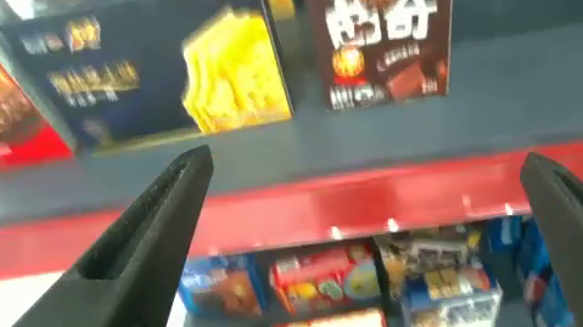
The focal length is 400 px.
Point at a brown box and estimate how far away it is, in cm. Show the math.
Position in the image: (379, 3)
Opposite edges: (314, 35), (449, 35)
Span in the image = 449 - 314 = 135 px
Actual span ≈ 8.7 cm
Depth = focal length × actual span / span in the image = 400 × 8.7 / 135 = 25.8 cm
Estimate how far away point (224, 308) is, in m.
0.640
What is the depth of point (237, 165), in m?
0.270
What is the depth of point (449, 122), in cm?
26.7
